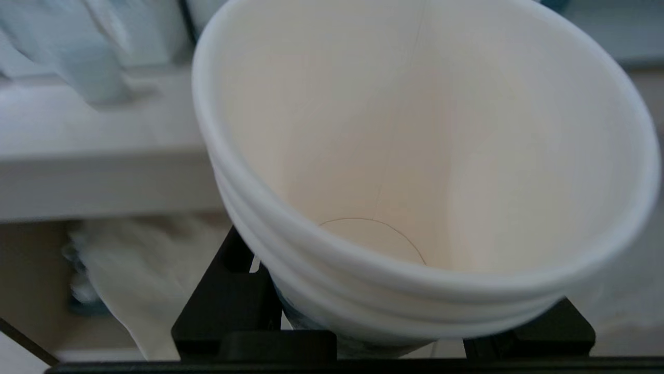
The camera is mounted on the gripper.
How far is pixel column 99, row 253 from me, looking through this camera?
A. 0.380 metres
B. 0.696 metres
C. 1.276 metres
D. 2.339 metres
B

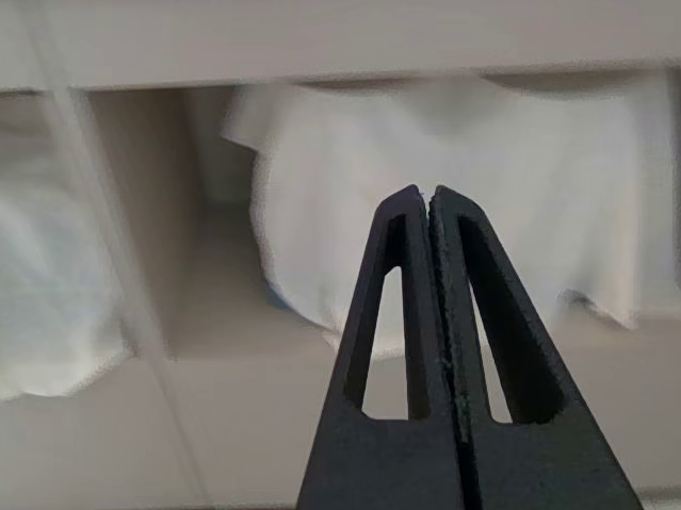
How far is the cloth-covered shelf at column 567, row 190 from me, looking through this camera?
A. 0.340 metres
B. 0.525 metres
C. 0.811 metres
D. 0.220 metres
C

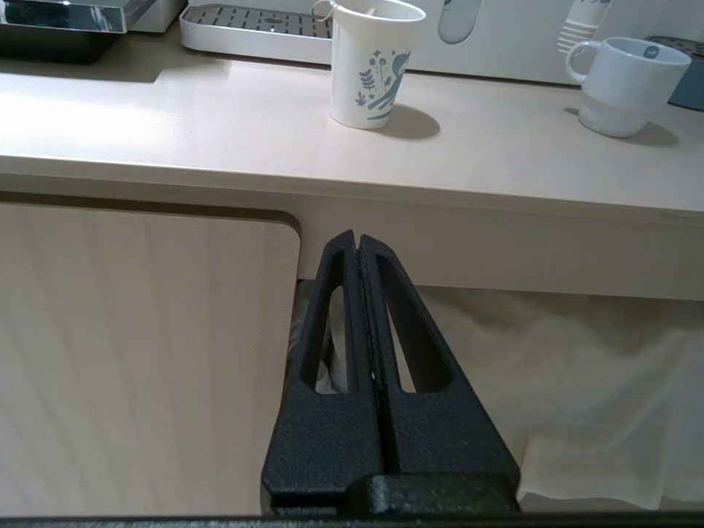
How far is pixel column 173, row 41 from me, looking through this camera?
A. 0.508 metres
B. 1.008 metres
A

